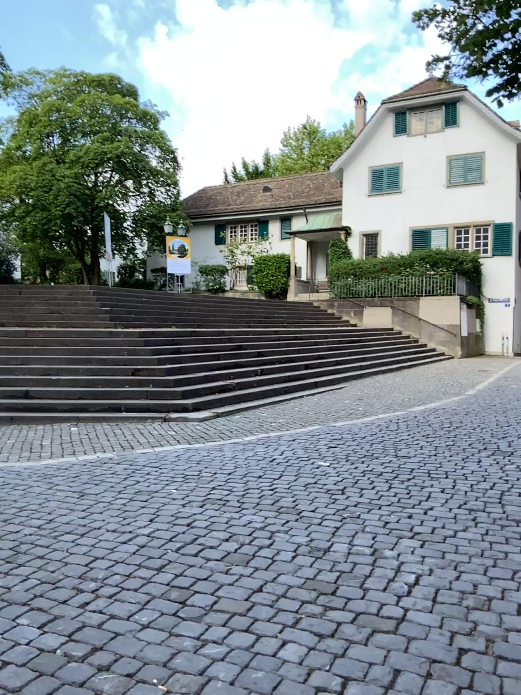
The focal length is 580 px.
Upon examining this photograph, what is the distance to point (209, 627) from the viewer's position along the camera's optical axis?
266 centimetres

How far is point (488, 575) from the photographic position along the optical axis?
312 centimetres

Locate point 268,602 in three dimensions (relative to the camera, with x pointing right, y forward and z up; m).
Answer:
(0.04, 2.88, -1.29)

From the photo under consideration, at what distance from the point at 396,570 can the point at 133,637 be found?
1486 mm

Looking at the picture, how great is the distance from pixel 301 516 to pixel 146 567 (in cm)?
130

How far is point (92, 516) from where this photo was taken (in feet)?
13.9

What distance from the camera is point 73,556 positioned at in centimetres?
349

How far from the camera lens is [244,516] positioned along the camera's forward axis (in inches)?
166

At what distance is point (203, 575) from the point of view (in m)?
3.19

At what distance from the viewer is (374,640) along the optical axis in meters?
2.54

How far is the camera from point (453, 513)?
13.5 ft

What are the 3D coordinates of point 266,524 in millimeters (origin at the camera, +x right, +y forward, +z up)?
(30, 4023, -1248)

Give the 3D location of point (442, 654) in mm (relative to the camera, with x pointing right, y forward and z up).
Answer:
(765, 2434, -1306)

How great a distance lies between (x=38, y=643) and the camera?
2.55 m
